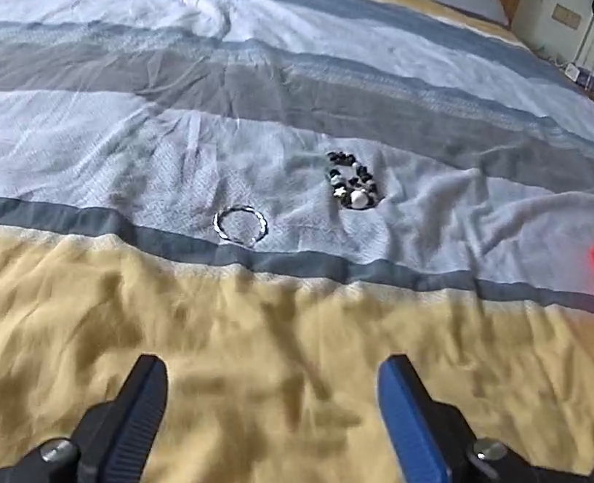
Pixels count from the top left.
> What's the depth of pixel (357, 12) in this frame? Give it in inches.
38.5
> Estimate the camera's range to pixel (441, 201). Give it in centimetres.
43.0
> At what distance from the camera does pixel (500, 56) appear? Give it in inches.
42.0
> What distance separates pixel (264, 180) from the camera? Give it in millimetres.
378
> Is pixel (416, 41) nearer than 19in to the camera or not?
no
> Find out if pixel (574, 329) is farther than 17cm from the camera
yes
